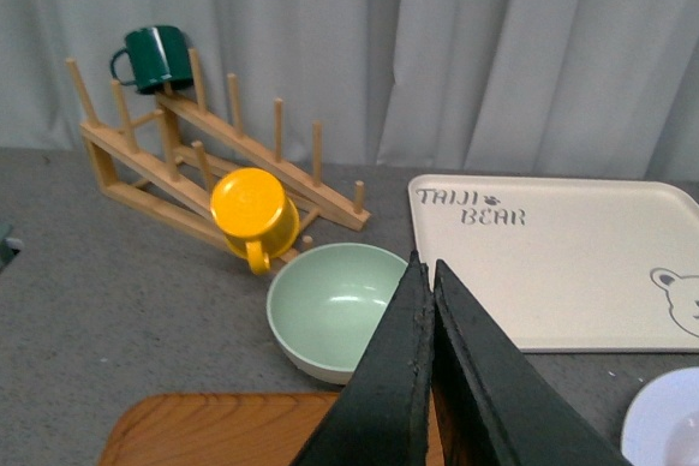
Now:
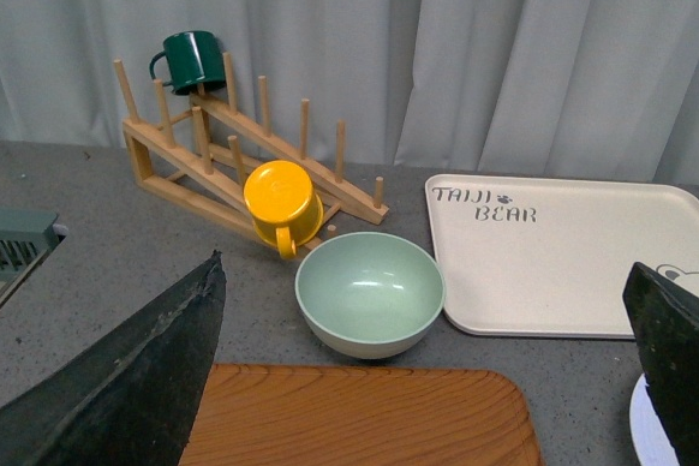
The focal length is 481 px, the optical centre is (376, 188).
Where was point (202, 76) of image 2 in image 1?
[168, 74]
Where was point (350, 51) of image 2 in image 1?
[326, 45]
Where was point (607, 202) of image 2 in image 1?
[597, 201]
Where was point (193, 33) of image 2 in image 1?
[157, 28]
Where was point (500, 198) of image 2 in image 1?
[487, 200]
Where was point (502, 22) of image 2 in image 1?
[488, 13]
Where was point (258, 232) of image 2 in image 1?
[229, 244]
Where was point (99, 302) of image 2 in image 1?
[53, 325]
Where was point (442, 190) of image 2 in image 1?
[427, 192]
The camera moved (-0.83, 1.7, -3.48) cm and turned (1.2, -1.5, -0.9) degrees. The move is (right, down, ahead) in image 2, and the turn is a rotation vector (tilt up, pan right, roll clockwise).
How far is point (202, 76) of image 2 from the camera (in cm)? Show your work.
Same point in image 1: (168, 74)
Lens distortion: small
Corrected for the turn = (168, 74) rotated by (-1.2, 1.5, 0.9) degrees = (185, 83)
Disparity in x = 185 − 202 = -17 px
Pixels from centre = 185 − 376 = -191 px
Depth = (focal length × move right − pixels from centre × move ahead) ÷ disparity = (481 × (-0.83) − (-191) × (-3.48)) ÷ (-17) = (-399.23 − 664.68) ÷ (-17) = -1063.91 ÷ (-17) = 62.6 cm
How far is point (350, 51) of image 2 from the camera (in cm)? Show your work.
Same point in image 1: (326, 45)
Lens distortion: small
Corrected for the turn = (326, 45) rotated by (-1.2, 1.5, 0.9) degrees = (341, 56)
Disparity in x = 341 − 350 = -9 px, too small to triangulate
Depth by eye ≈ 62.1 cm
